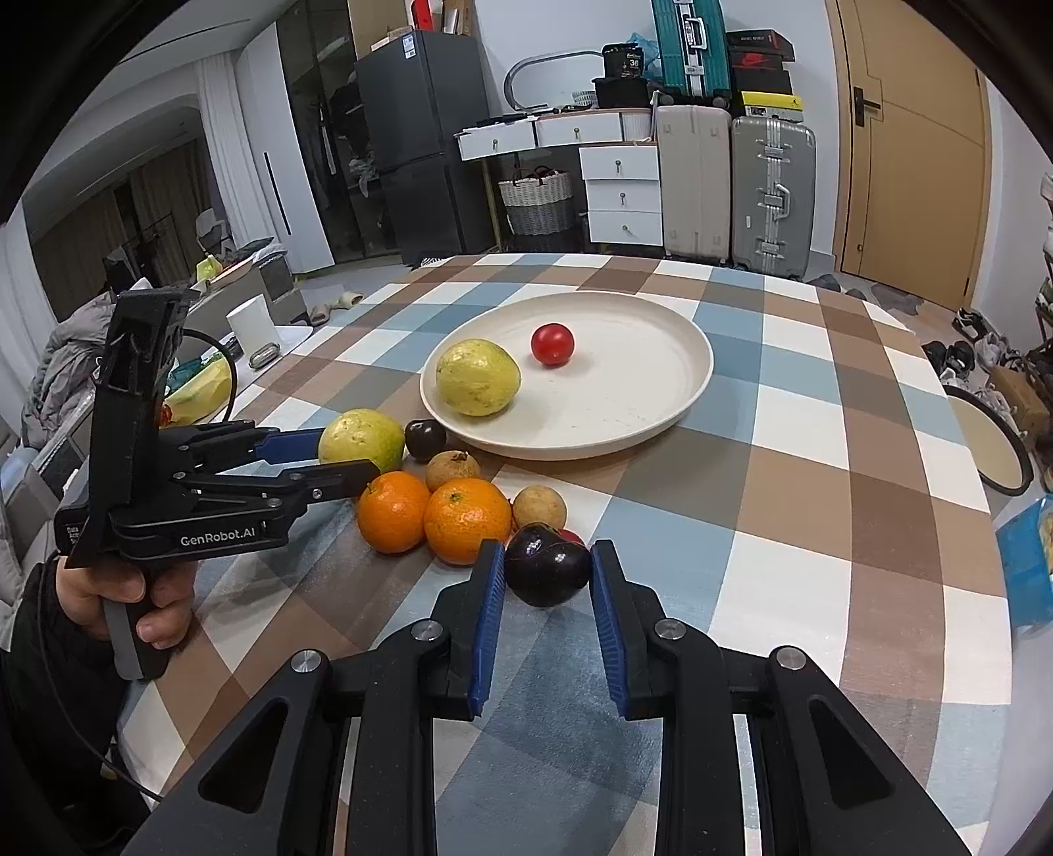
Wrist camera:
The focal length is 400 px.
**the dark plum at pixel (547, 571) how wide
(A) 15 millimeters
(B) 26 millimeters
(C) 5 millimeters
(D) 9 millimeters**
B

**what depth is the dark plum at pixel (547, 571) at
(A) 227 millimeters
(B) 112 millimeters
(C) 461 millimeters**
B

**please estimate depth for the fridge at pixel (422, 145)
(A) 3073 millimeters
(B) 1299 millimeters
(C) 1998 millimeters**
C

